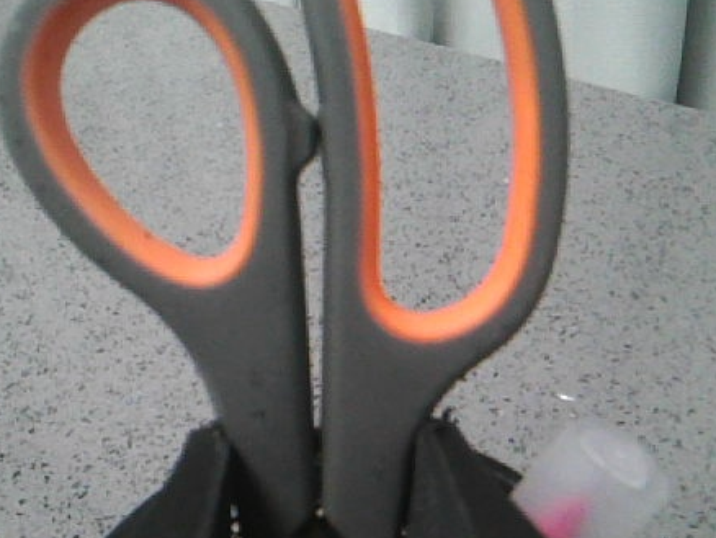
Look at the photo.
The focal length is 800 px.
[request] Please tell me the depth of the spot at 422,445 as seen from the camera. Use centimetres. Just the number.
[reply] 10.2
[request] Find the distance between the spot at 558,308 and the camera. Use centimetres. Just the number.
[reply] 30.4
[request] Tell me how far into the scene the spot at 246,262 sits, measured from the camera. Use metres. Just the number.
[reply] 0.101
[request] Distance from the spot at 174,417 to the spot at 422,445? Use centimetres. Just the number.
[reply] 19.3
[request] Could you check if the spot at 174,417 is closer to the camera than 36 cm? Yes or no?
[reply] yes
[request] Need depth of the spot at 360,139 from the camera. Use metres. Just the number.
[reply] 0.091
